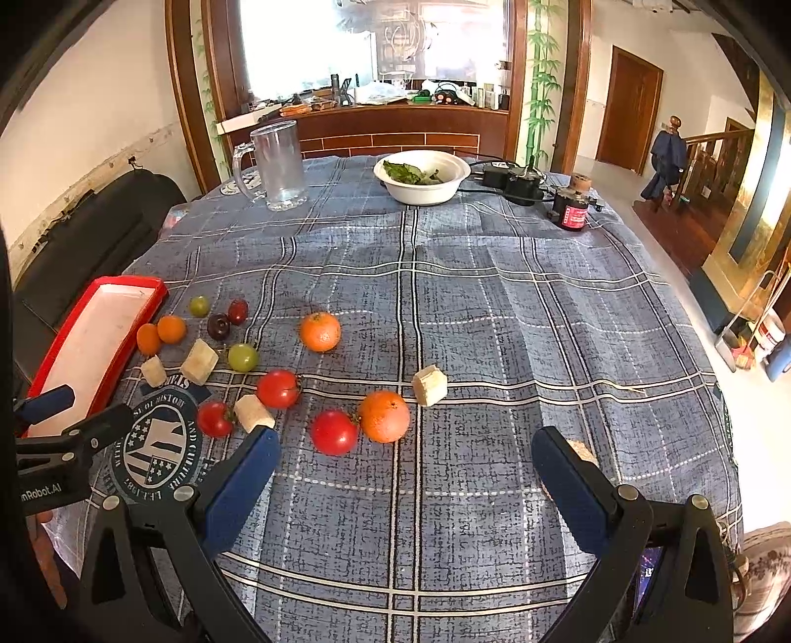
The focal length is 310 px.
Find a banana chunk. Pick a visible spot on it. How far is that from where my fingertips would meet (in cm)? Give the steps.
Where the fingertips would meet: pixel (405, 423), depth ≈ 12.9 cm
Banana chunk: pixel (429, 383), depth ≈ 21.5 cm
Forward = object depth - fingertip depth = 21.5 - 12.9 = 8.6 cm
Right of the fingertips ≈ 1.8 cm
Down from the fingertips ≈ -0.6 cm
Distance = sqrt(forward^2 + right^2 + down^2) = sqrt(8.6^2 + 1.8^2 + (-0.6)^2) = 8.8 cm
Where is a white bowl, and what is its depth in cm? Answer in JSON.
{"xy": [454, 168], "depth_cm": 43.7}
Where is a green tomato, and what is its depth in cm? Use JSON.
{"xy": [242, 358], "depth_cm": 23.9}
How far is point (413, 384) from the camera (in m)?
0.230
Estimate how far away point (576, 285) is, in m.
0.318
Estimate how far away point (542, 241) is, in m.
0.353
